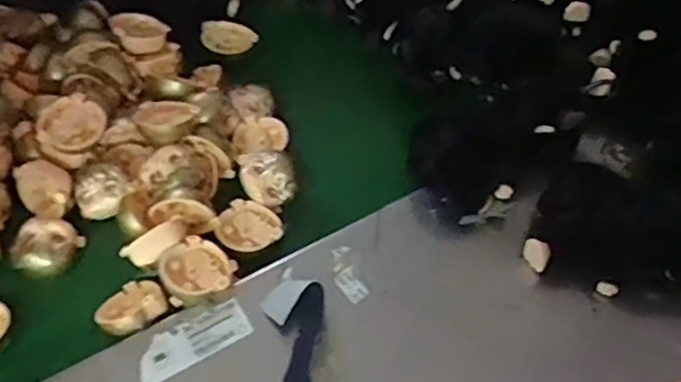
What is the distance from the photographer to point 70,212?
54.0cm

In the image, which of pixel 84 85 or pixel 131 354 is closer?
pixel 131 354

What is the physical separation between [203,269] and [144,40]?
243 millimetres

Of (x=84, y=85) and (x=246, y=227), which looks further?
(x=84, y=85)

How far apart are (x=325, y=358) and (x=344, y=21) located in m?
0.345

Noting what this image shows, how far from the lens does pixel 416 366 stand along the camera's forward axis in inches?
17.80

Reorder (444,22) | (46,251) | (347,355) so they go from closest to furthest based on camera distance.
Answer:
1. (347,355)
2. (46,251)
3. (444,22)

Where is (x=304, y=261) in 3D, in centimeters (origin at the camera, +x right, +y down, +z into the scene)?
(-2.6, 5.2, 50.3)

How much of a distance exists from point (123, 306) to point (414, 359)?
211mm

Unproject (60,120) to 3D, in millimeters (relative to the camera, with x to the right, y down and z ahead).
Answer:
(-221, -56, 542)

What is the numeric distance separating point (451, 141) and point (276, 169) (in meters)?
0.141

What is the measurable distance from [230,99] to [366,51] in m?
0.133

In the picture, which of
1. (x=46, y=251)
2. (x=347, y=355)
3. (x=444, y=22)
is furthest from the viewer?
(x=444, y=22)

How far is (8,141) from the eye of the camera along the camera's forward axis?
0.558 metres

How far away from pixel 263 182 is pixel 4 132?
21.4 cm

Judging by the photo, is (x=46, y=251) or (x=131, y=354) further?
(x=46, y=251)

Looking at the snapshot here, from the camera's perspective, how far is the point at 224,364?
18.13 inches

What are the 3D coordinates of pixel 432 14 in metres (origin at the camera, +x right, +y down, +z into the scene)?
(0.080, -0.153, 0.595)

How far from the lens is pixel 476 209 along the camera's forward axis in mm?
521

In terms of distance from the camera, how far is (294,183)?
1.810 ft

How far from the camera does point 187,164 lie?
1.776ft

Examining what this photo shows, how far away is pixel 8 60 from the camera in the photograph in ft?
1.907

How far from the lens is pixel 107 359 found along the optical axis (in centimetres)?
45.6
